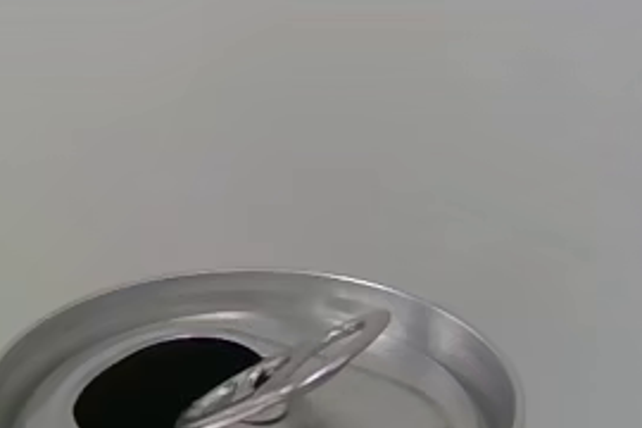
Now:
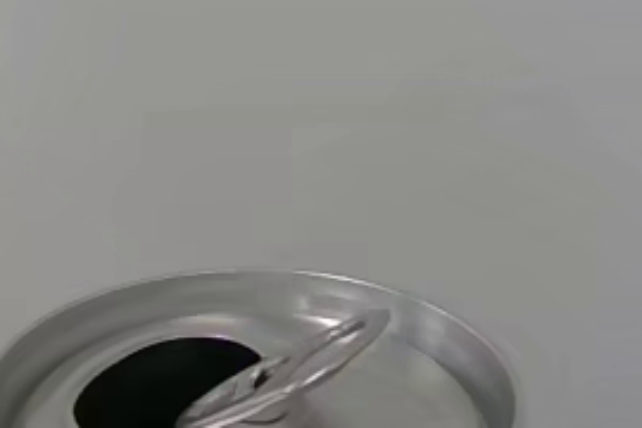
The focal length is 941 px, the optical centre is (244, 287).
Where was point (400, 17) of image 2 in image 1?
[381, 99]
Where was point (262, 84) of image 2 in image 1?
[308, 138]
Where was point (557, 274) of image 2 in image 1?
[466, 231]
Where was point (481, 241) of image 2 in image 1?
[426, 217]
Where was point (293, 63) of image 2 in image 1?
[325, 125]
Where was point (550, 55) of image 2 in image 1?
[454, 115]
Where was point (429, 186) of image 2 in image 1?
[398, 189]
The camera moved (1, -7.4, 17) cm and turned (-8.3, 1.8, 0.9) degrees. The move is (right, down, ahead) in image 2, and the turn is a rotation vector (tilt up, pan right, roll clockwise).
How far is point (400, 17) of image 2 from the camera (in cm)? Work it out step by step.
Same point in image 1: (381, 99)
Lens distortion: small
Without the rotation = (381, 99) rotated by (8.3, -1.8, -0.9) degrees = (352, -49)
Parallax in y = -49 − 17 = -66 px
Pixels from centre = -49 − 287 = -336 px
Depth = (focal length × move down − pixels from centre × move ahead) ÷ parallax = (941 × (-7.4) − (-336) × 17) ÷ (-66) = (-6963.4 − (-5712)) ÷ (-66) = -1251.4 ÷ (-66) = 19.0 cm
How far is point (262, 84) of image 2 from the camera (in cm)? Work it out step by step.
Same point in image 1: (308, 138)
Lens distortion: small
Without the rotation = (308, 138) rotated by (8.3, -1.8, -0.9) degrees = (276, -6)
Parallax in y = -6 − 84 = -90 px
Pixels from centre = -6 − 287 = -293 px
Depth = (focal length × move down − pixels from centre × move ahead) ÷ parallax = (941 × (-7.4) − (-293) × 17) ÷ (-90) = (-6963.4 − (-4981)) ÷ (-90) = -1982.4 ÷ (-90) = 22.0 cm
